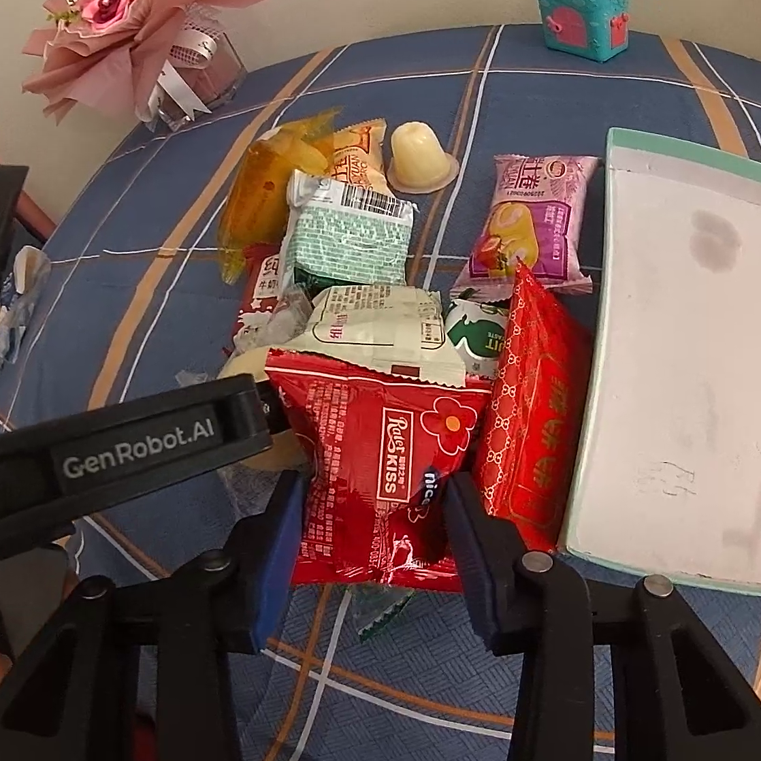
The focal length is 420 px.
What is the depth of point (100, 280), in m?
0.35
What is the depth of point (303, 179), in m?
0.20
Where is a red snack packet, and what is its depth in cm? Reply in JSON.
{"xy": [383, 440], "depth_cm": 11.7}
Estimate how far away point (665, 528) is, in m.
0.13
